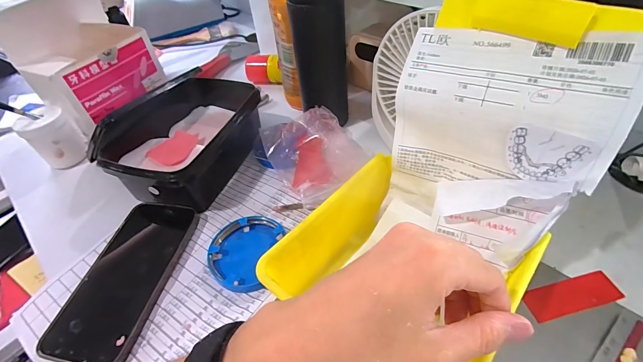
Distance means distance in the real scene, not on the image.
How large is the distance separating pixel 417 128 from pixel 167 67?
568 millimetres

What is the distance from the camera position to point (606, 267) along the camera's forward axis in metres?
0.30

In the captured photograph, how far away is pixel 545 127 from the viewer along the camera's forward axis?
0.22m

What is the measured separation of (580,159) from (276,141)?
296 millimetres

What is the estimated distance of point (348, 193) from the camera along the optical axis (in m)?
0.29

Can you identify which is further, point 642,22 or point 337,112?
point 337,112

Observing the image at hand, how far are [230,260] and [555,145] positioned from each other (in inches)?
11.39

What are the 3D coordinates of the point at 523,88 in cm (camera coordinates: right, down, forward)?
(13.5, -6.2, 21.8)

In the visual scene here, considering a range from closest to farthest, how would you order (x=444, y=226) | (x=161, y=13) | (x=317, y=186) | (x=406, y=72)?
(x=406, y=72)
(x=444, y=226)
(x=317, y=186)
(x=161, y=13)

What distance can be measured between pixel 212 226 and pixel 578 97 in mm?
339

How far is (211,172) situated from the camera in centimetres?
36.8

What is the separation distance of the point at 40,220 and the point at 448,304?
45.3 cm

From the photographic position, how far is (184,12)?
2.500 feet

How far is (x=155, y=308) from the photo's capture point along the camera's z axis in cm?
29.8

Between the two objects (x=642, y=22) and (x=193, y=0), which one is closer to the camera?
(x=642, y=22)

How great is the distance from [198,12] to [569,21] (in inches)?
30.90

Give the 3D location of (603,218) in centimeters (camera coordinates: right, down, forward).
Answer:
(28.8, 3.8, 33.3)

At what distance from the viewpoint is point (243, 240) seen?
343 millimetres

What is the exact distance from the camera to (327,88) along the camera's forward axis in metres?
0.43

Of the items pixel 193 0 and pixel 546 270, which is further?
pixel 193 0

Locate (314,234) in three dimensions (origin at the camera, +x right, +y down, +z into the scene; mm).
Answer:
(-6, 45, 276)

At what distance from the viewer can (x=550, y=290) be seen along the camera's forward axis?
28.3cm

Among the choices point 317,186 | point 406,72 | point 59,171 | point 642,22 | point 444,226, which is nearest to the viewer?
point 642,22
